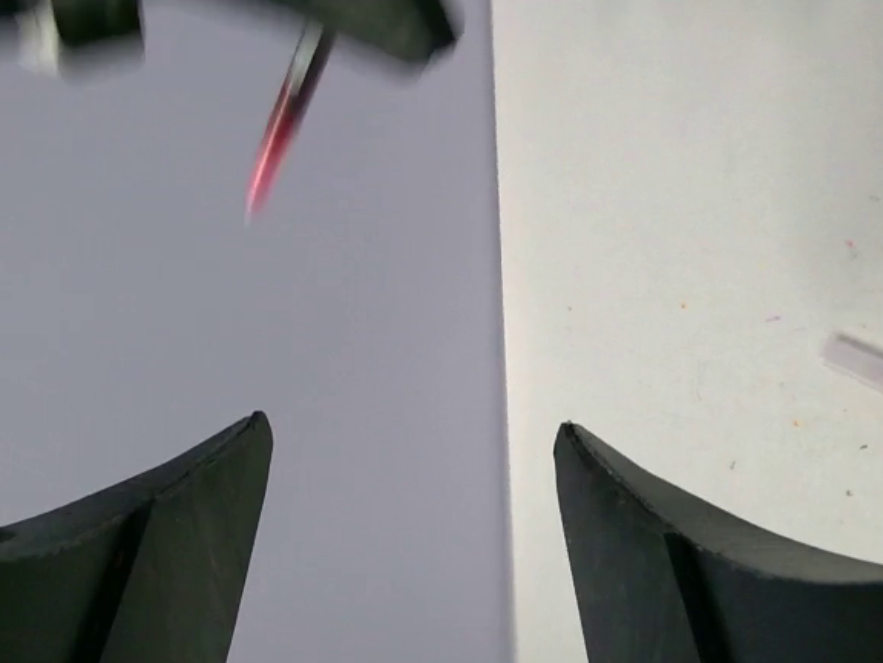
left or right the red pen: left
camera depth of the red pen (inches): 7.0
